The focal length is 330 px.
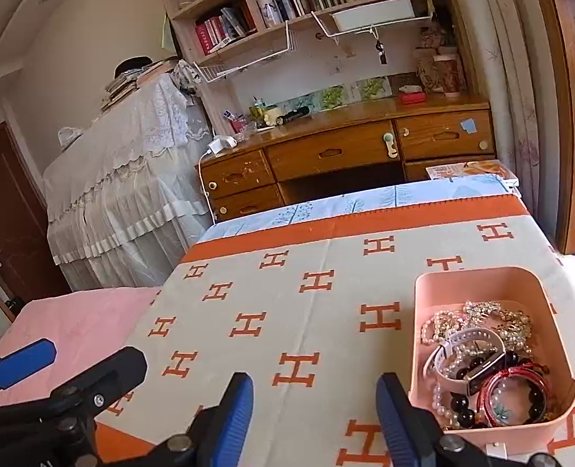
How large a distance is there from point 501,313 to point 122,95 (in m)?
1.912

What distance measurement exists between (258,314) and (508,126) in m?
0.999

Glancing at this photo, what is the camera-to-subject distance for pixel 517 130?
2.769ft

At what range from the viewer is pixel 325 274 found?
1.479ft

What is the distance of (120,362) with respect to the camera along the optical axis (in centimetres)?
12.4

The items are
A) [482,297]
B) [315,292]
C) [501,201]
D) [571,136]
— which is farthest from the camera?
[571,136]

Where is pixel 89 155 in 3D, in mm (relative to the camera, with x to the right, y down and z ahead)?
(-1201, -526, 1698)

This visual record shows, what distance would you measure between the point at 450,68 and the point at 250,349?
1.205 metres

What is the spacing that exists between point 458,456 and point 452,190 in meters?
0.571

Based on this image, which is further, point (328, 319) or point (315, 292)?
point (315, 292)

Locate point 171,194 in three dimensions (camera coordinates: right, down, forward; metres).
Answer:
(-0.525, -0.190, 1.421)

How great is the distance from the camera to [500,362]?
7.92 inches

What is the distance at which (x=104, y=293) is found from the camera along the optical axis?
1.085m

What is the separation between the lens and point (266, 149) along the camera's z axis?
1.256 metres

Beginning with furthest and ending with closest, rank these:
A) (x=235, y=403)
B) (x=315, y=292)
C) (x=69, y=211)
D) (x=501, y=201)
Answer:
(x=69, y=211) > (x=501, y=201) > (x=315, y=292) > (x=235, y=403)

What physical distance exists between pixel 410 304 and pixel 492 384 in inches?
6.02

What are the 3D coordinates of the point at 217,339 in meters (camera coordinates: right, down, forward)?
(-0.095, 0.138, 0.411)

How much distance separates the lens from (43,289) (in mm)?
2615

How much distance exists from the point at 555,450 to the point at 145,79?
1877 mm

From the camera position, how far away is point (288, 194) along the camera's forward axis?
1.354m

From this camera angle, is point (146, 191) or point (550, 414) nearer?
point (550, 414)

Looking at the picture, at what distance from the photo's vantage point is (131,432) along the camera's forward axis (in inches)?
12.32

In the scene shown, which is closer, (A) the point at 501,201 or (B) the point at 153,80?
(A) the point at 501,201
